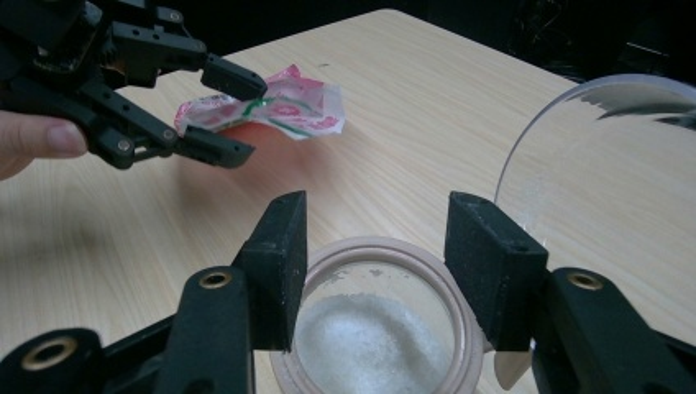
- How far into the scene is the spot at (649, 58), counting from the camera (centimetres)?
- The camera is separated from the spot at (649, 58) by 162.7 centimeters.
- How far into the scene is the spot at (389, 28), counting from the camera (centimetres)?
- The camera is separated from the spot at (389, 28) by 55.2 centimeters.
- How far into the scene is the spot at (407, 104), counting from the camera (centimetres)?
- The camera is separated from the spot at (407, 104) by 40.3 centimeters.
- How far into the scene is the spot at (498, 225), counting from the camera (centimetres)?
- The camera is separated from the spot at (498, 225) by 8.0 centimeters.
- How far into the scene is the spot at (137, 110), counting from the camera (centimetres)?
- The camera is separated from the spot at (137, 110) by 18.6 centimeters.
